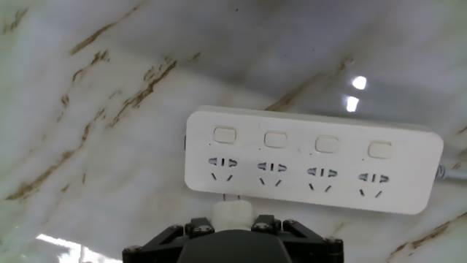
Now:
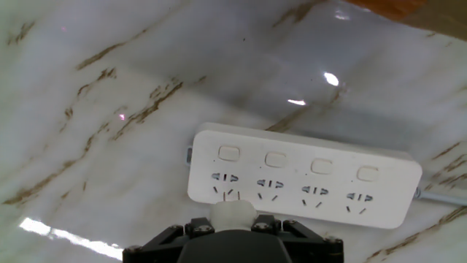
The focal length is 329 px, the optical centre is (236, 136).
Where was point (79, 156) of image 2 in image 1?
[77, 146]
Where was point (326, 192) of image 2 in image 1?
[335, 174]
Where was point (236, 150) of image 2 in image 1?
[232, 129]
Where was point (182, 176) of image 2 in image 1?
[182, 164]
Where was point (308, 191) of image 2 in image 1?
[314, 173]
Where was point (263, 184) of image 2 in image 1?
[264, 168]
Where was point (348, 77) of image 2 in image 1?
[350, 45]
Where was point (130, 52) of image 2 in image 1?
[122, 33]
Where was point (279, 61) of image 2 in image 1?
[275, 32]
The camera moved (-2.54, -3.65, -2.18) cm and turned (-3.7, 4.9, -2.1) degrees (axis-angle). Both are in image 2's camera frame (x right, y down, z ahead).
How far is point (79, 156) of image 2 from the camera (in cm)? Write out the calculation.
Same point in image 1: (77, 146)
Lens distortion: small
With the camera's turn undone = (77, 146) rotated by (3.7, -4.9, 2.1) degrees = (41, 118)
Shift in x = 41 - 79 = -38 px
Pixels from centre = 41 - 236 = -195 px
Depth = (focal length × move right - pixels from centre × move ahead) / shift = (329 × (-2.54) - (-195) × (-2.18)) / (-38) = (-835.66 - 425.1) / (-38) = -1260.76 / (-38) = 33.2 cm
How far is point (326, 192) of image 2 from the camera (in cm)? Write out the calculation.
Same point in image 1: (335, 174)
Lens distortion: small
With the camera's turn undone = (335, 174) rotated by (3.7, -4.9, 2.1) degrees = (304, 155)
Shift in y = 155 - 192 = -37 px
Pixels from centre = 155 - 136 = 19 px
Depth = (focal length × move down - pixels from centre × move ahead) / shift = (329 × (-3.65) - 19 × (-2.18)) / (-37) = (-1200.85 - (-41.42)) / (-37) = -1159.43 / (-37) = 31.3 cm
